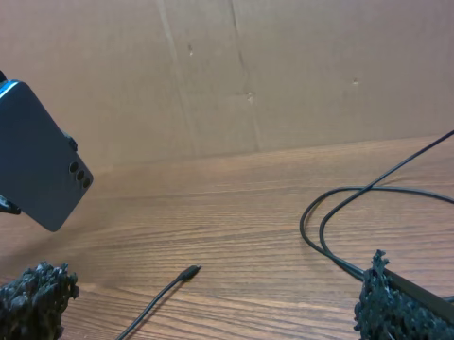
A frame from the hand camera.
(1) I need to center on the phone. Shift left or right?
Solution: left
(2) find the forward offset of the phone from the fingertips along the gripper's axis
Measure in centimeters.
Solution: about 15.5 centimeters
